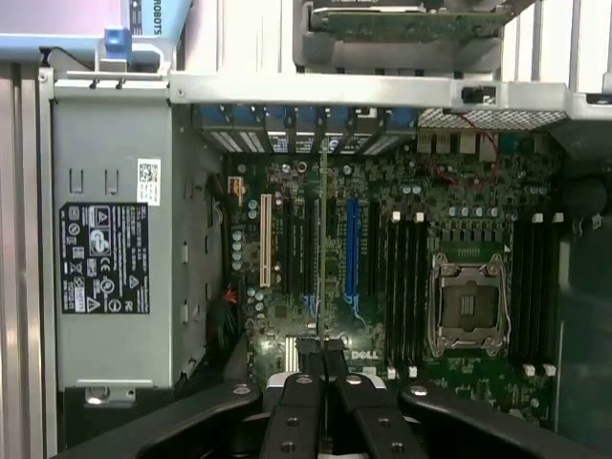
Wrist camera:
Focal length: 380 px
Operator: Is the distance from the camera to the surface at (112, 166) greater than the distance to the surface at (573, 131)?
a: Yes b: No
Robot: b
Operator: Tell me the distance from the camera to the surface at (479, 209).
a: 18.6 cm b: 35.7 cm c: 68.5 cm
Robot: b
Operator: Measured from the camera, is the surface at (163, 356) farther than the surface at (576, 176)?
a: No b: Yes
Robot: a
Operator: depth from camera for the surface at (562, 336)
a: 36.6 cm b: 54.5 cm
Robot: a
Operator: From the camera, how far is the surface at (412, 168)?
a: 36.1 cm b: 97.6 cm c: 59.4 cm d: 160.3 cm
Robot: a
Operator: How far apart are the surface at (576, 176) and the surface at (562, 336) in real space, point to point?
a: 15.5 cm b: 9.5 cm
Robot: a
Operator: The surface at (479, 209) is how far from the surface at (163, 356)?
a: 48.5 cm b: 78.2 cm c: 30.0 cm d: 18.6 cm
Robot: c
